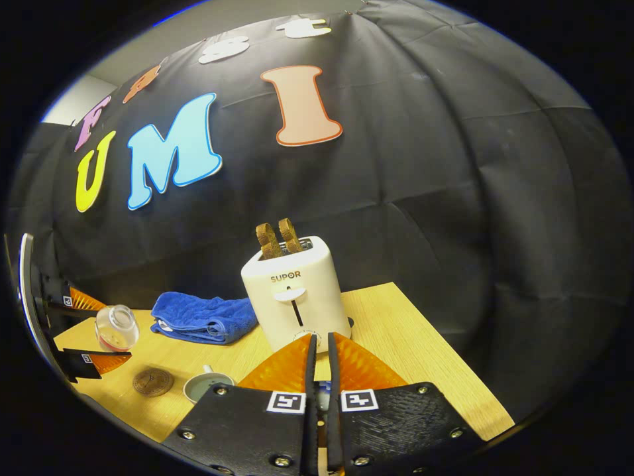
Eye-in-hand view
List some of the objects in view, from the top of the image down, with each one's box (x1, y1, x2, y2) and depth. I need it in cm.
blue letter M: [128, 93, 222, 210], 40.0 cm
white toaster: [241, 236, 351, 353], 22.9 cm
blue towel: [151, 292, 258, 345], 32.6 cm

